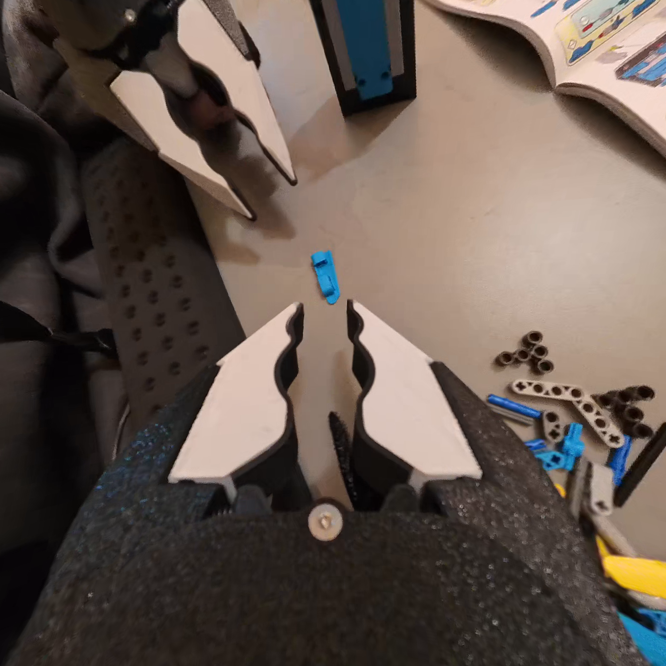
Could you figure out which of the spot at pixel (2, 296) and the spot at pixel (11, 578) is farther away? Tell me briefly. That would be the spot at pixel (2, 296).
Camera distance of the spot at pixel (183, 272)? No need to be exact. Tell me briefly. Approximately 23 centimetres.
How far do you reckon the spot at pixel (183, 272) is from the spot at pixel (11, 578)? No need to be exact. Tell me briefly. 22 centimetres
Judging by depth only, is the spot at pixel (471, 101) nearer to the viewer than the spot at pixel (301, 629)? no
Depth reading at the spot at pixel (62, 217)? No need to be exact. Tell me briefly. 28 centimetres.
